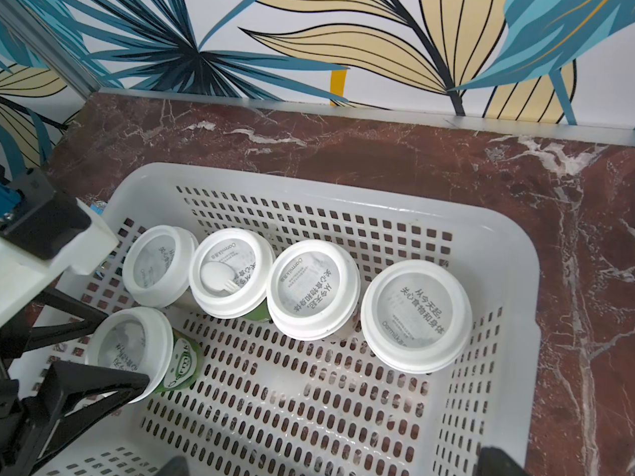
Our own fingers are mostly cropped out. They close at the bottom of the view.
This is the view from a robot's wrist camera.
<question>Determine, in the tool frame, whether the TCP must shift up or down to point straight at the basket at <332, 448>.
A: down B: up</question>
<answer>A</answer>
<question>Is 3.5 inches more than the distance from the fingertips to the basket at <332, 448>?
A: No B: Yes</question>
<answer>A</answer>
